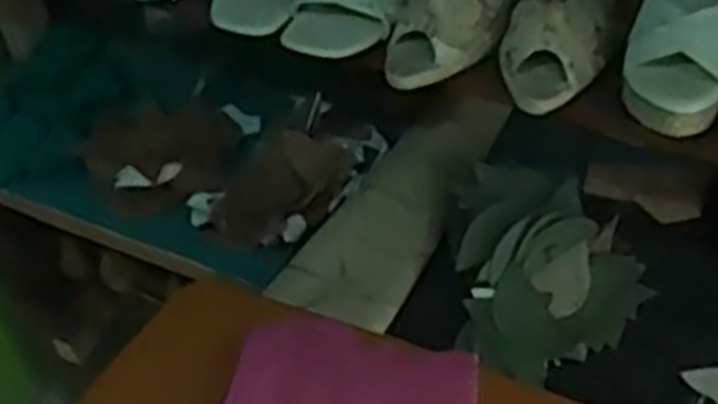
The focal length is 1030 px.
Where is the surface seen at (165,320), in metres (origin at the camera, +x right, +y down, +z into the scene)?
(-0.171, 0.105, 0.915)

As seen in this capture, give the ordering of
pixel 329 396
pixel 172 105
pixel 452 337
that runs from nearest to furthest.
pixel 329 396, pixel 452 337, pixel 172 105

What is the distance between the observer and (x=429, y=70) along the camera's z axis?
88.3cm

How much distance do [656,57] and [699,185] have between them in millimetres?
327

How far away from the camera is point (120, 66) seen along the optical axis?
130.8 centimetres

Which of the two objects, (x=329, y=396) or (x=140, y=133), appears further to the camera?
(x=140, y=133)

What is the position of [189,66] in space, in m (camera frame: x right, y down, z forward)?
(-0.217, -0.173, 1.317)

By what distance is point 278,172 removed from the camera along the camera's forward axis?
1125mm

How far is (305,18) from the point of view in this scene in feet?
3.129

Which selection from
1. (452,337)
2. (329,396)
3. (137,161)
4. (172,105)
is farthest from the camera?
(172,105)

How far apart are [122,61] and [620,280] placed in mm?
680

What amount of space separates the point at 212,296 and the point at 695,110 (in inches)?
17.35

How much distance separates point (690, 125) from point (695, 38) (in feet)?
0.229

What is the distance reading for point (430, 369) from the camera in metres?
0.908

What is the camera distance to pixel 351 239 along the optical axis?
105.0cm

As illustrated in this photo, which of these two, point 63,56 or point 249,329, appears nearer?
point 249,329

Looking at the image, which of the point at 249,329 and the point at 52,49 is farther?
the point at 52,49

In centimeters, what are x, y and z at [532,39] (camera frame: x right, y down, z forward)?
(14.6, -13.7, 86.6)

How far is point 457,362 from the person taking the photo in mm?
910

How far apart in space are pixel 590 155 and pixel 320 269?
0.340m

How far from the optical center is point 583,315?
39.48 inches

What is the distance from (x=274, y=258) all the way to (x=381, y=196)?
136 millimetres

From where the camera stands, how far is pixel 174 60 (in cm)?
132.3
